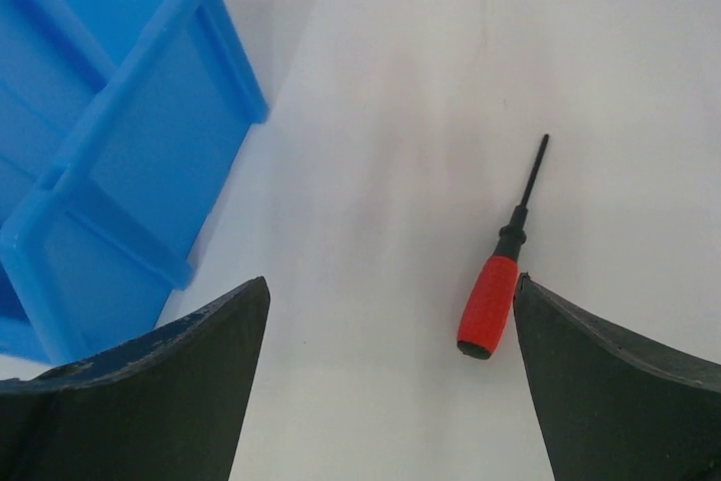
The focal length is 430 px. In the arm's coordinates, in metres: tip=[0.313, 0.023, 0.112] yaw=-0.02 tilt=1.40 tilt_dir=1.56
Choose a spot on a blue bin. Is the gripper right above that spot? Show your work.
Blue bin: at (117, 104)
Spot straight below the gripper: (408, 360)
Gap right in the image ≈ -0.125 m
Gap up in the image ≈ 0.092 m
Image right, in the arm's axes = (cos(yaw), sin(yaw)) = (cos(-0.02), sin(-0.02)) = (1.000, -0.020)
Image up, in the arm's axes = (-sin(yaw), cos(yaw)) = (0.020, 1.000)
Move = gap right × image right + gap up × image up = -0.125 × (1.000, -0.020) + 0.092 × (0.020, 1.000) = (-0.123, 0.095) m
New position = tip + move = (0.313, 0.023) + (-0.123, 0.095) = (0.190, 0.118) m
Distance to move = √((-0.123)² + 0.095²) = 0.155 m
Lined up (within 0.02 m)? 0.155 ≥ 0.02, so no
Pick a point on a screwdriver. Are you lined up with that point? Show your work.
Screwdriver: at (492, 295)
Spot straight below the gripper: (408, 360)
Gap right in the image ≈ 0.046 m
Gap up in the image ≈ 0.028 m
Image right, in the arm's axes = (cos(yaw), sin(yaw)) = (cos(-0.02), sin(-0.02)) = (1.000, -0.020)
Image up, in the arm's axes = (-sin(yaw), cos(yaw)) = (0.020, 1.000)
Move = gap right × image right + gap up × image up = 0.046 × (1.000, -0.020) + 0.028 × (0.020, 1.000) = (0.047, 0.027) m
New position = tip + move = (0.313, 0.023) + (0.047, 0.027) = (0.360, 0.050) m
Distance to move = √(0.047² + 0.027²) = 0.054 m
Lined up (within 0.02 m)? 0.054 ≥ 0.02, so no
